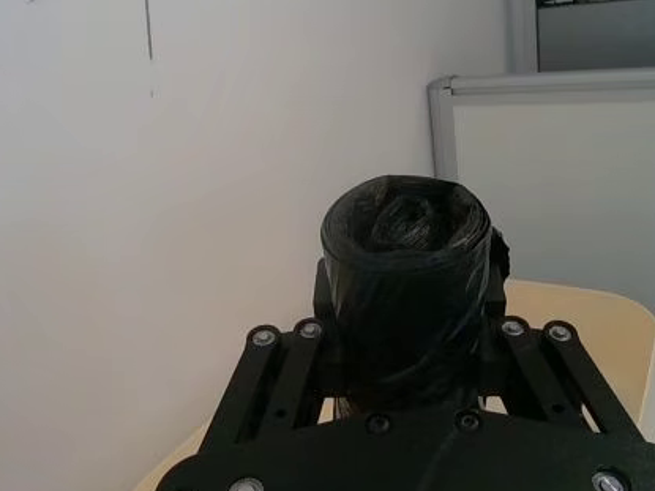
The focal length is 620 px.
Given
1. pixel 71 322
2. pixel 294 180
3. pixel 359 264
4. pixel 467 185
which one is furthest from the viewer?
pixel 467 185

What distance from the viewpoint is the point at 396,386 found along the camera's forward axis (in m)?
0.15

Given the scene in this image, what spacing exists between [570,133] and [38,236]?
1.692ft

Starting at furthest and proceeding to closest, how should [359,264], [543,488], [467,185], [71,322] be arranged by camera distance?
[467,185] > [71,322] > [359,264] > [543,488]

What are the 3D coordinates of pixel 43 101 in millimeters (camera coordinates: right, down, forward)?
(-154, -79, 352)

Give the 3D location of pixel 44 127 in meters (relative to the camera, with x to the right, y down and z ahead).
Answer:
(-0.155, -0.066, 0.355)

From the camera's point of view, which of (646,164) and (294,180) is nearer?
(294,180)

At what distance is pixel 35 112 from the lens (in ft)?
1.15

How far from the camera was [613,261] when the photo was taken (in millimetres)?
667

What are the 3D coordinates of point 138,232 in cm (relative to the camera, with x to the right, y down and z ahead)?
(-12.3, -0.9, 42.0)

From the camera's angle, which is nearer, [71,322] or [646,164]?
[71,322]

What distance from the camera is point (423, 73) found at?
0.69 metres

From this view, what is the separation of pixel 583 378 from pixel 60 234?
1.067ft

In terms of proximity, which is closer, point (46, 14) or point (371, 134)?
point (46, 14)

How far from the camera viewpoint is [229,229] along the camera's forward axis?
0.48 metres

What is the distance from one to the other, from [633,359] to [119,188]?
1.230 feet

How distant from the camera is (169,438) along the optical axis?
482mm

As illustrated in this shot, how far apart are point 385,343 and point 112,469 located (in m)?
0.36

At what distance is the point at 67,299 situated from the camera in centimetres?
39.0

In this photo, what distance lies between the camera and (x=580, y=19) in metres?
0.81

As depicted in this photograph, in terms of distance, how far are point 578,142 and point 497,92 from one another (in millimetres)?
103

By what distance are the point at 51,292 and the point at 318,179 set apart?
0.25 metres

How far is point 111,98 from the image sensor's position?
384mm
